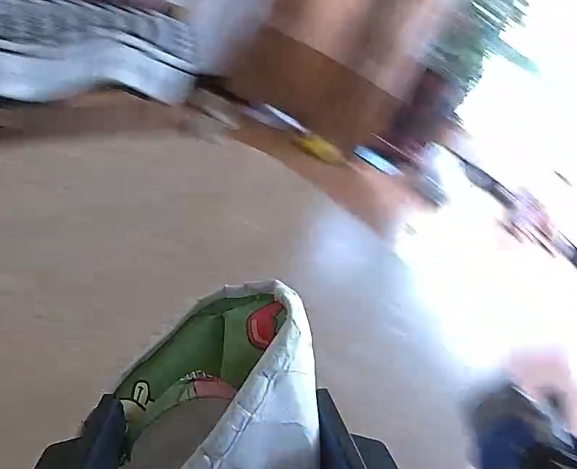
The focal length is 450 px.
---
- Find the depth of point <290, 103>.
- 234 centimetres
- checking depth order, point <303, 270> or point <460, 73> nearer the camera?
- Point <303, 270>
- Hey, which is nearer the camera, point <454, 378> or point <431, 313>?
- Point <454, 378>
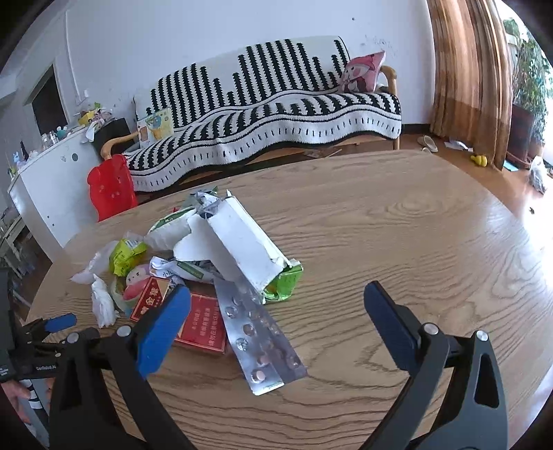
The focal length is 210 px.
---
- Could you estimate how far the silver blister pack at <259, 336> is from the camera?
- 16 centimetres
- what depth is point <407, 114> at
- 150 centimetres
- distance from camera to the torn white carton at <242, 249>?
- 19 centimetres
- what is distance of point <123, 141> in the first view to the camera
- 52 centimetres
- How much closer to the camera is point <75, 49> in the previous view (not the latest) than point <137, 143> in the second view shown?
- 31 centimetres
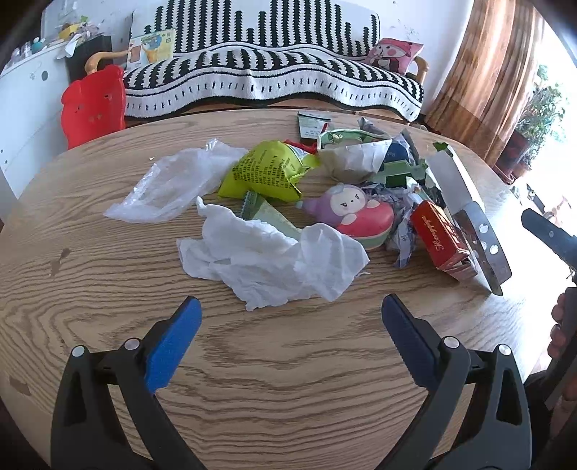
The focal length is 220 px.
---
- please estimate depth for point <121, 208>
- 15 centimetres
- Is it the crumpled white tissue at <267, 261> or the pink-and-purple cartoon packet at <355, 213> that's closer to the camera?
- The crumpled white tissue
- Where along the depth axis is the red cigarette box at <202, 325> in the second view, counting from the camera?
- 17 centimetres
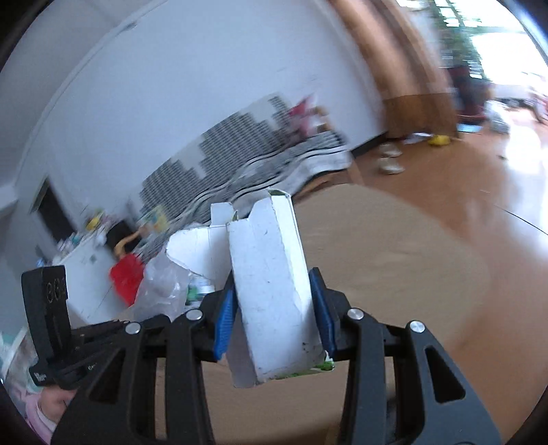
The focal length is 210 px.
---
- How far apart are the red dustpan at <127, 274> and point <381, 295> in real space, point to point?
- 140 centimetres
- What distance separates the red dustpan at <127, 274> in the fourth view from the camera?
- 109 centimetres
